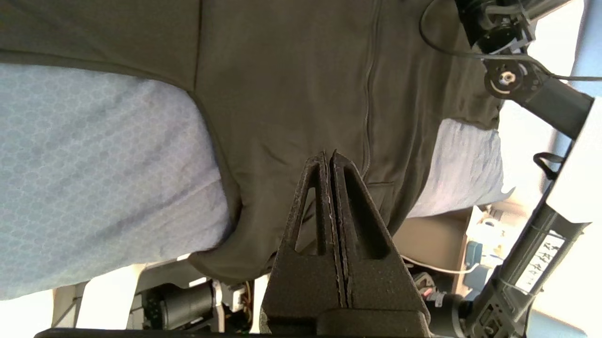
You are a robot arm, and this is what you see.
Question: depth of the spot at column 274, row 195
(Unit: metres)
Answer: 0.340

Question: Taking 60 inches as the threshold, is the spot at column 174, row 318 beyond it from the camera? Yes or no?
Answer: no

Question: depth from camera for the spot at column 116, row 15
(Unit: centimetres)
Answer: 20.9

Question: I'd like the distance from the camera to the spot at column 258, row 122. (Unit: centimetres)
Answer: 30.7

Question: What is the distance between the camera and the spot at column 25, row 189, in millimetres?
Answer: 205

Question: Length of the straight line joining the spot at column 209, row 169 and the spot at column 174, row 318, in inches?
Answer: 22.7

